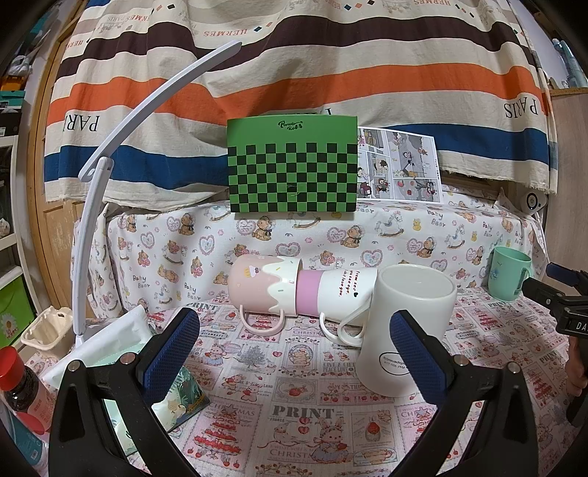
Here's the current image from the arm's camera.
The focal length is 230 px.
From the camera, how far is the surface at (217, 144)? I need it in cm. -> 33.9 cm
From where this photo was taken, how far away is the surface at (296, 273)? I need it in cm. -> 27.0 cm
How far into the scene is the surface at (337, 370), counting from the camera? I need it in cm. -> 20.5 cm
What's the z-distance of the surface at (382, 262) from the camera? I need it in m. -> 0.337 m
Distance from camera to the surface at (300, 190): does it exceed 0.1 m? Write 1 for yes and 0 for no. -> 1
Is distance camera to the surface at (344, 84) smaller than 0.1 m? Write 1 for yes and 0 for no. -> 0
